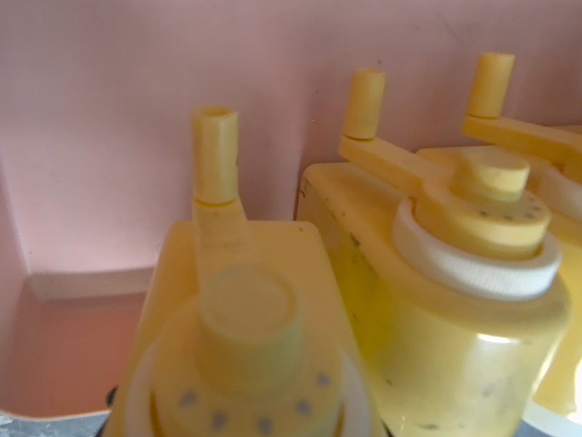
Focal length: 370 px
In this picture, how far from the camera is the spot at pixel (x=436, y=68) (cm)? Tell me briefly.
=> The spot at pixel (x=436, y=68) lies at roughly 14.8 cm from the camera.
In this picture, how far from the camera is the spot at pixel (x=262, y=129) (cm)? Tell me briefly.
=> The spot at pixel (x=262, y=129) lies at roughly 13.8 cm from the camera.
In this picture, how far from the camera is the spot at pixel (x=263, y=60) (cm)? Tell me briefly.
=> The spot at pixel (x=263, y=60) lies at roughly 12.8 cm from the camera.
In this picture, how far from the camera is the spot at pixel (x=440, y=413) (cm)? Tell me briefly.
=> The spot at pixel (x=440, y=413) lies at roughly 9.6 cm from the camera.
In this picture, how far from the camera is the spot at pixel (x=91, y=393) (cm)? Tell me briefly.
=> The spot at pixel (x=91, y=393) lies at roughly 12.7 cm from the camera.
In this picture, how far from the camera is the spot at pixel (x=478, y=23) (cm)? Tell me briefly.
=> The spot at pixel (x=478, y=23) lies at roughly 14.5 cm from the camera.
